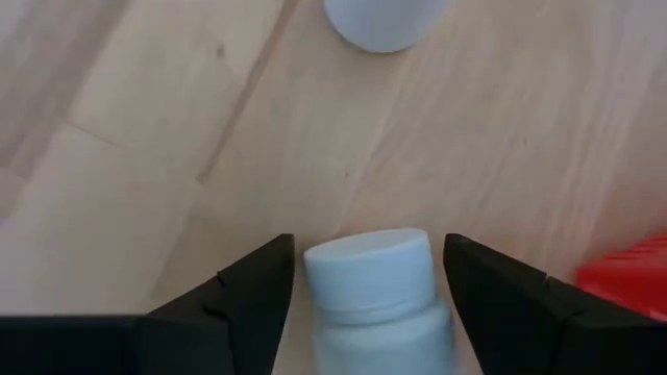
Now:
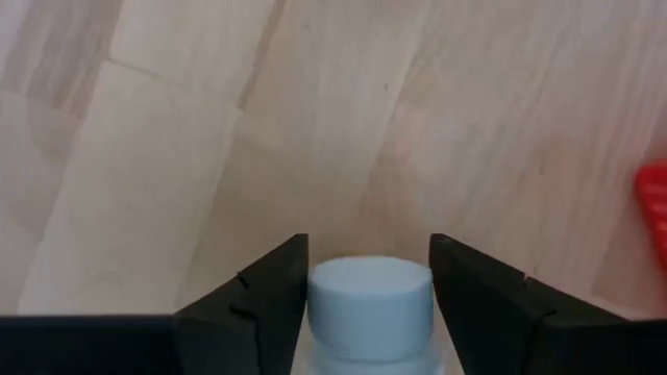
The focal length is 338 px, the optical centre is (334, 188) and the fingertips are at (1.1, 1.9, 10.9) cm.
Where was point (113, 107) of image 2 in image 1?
[65, 169]
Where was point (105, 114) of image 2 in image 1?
[56, 175]
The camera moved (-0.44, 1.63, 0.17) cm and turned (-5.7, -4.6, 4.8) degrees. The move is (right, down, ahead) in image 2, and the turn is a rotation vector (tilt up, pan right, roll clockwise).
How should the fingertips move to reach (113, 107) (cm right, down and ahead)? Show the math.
Same point in image 1: (65, 169)
Lens distortion: small
Corrected for the turn = (65, 169) rotated by (5.7, 4.6, -4.8) degrees = (103, 158)
Parallax in y = 158 - 107 = 51 px
Pixels from centre = 158 - 188 = -30 px
Depth = (focal length · move down - pixels from centre · move ahead) / parallax = (338 · 1.63 - (-30) · 0.17) / 51 = (550.94 - (-5.1)) / 51 = 556.04 / 51 = 10.9 cm
Right of the camera ≈ -7.3 cm
Down from the camera ≈ -2.6 cm
From the fingertips = (right, down, depth) - fingertips = (-7.3, -2.6, 10.9) - (1.1, 1.9, 10.9) = (-8.4, -4.5, 0.0) cm
If I closed now, would that point be between the fingertips? no
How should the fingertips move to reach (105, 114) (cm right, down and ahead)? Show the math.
Same point in image 1: (56, 175)
Lens distortion: small
Corrected for the turn = (56, 175) rotated by (5.7, 4.6, -4.8) degrees = (96, 164)
Parallax in y = 164 - 114 = 50 px
Pixels from centre = 164 - 188 = -24 px
Depth = (focal length · move down - pixels from centre · move ahead) / parallax = (338 · 1.63 - (-24) · 0.17) / 50 = (550.94 - (-4.08)) / 50 = 555.02 / 50 = 11.1 cm
Right of the camera = (x - centre x) · depth / focal length = (105 - 334) · 11.1 / 338 = -7.5 cm
Down from the camera = (y - centre y) · depth / focal length = (114 - 188) · 11.1 / 338 = -2.4 cm
From the fingertips = (right, down, depth) - fingertips = (-7.5, -2.4, 11.1) - (1.1, 1.9, 10.9) = (-8.6, -4.3, 0.2) cm
If I closed now, would that point be between the fingertips? no
